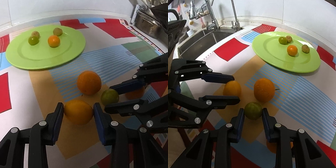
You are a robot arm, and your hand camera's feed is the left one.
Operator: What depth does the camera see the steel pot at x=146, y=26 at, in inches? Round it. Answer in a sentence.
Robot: Measured from the camera, the steel pot at x=146, y=26 is 17in away.
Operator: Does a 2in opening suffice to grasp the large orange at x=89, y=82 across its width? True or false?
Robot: true
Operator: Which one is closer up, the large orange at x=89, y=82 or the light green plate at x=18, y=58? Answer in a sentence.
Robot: Measured from the camera, the closer of the large orange at x=89, y=82 and the light green plate at x=18, y=58 is the large orange.
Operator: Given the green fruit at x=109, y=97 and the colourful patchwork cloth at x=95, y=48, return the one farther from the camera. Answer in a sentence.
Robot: Of the green fruit at x=109, y=97 and the colourful patchwork cloth at x=95, y=48, the camera is farther from the colourful patchwork cloth.
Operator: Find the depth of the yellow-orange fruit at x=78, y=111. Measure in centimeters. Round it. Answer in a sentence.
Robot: From the lens, the yellow-orange fruit at x=78, y=111 is about 11cm away.
